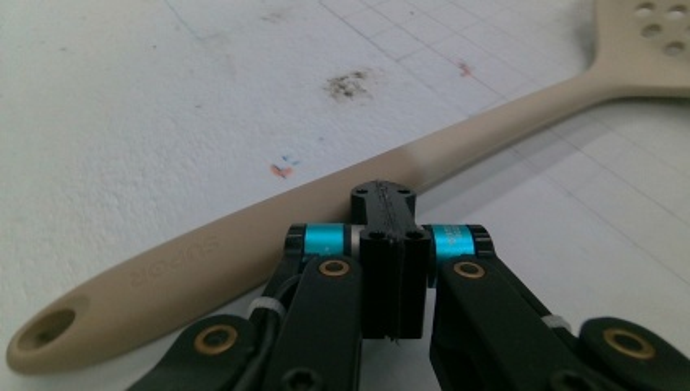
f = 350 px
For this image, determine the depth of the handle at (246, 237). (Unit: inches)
approx. 3.8 inches

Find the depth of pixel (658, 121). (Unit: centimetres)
approx. 14.2 centimetres

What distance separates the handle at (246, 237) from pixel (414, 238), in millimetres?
approx. 46 millimetres

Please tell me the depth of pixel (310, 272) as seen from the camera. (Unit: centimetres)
approx. 6.9 centimetres

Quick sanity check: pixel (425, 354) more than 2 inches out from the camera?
yes

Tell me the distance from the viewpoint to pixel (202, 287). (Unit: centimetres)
approx. 8.9 centimetres

